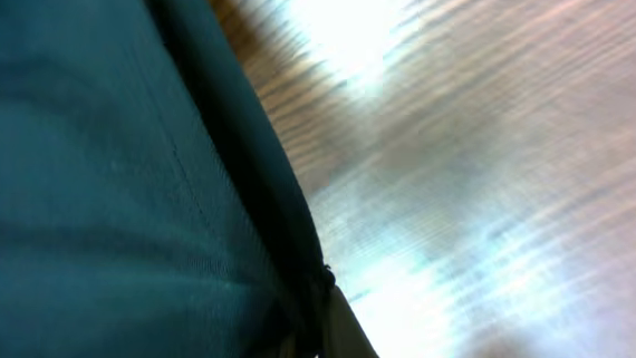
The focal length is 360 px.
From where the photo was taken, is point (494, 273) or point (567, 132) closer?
point (567, 132)

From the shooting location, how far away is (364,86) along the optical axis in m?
0.23

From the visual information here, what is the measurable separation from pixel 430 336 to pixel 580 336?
0.324 ft

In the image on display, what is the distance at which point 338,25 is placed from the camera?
0.22 metres

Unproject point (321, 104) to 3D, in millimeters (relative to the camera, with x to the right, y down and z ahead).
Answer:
(2, -48, 234)

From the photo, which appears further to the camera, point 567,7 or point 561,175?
point 561,175

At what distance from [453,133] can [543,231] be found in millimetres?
87

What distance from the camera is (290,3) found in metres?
0.22

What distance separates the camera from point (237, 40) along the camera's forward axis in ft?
0.76

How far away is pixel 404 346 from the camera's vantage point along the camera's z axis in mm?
277

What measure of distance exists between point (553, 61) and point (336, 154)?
0.447 ft

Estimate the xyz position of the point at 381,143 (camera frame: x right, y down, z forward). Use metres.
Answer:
(0.041, -0.023, 0.235)

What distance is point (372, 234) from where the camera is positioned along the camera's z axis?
10.01 inches

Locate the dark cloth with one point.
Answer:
[100,195]

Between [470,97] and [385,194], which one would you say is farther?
[385,194]

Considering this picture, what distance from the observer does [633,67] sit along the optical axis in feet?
0.66

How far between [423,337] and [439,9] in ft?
0.74

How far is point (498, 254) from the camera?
0.24 meters
